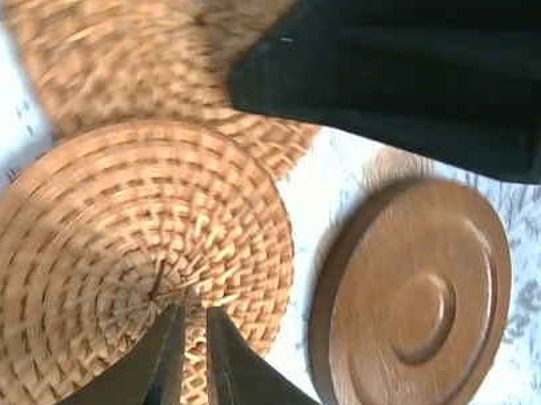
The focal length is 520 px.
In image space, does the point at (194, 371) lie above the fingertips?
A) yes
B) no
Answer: B)
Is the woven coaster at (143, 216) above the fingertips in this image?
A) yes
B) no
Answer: A)
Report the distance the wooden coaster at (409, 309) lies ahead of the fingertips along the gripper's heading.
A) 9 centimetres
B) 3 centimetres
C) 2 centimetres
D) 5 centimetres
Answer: B)
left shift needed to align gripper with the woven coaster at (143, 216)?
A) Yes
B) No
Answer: A)
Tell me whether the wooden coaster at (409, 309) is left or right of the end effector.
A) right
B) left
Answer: A)
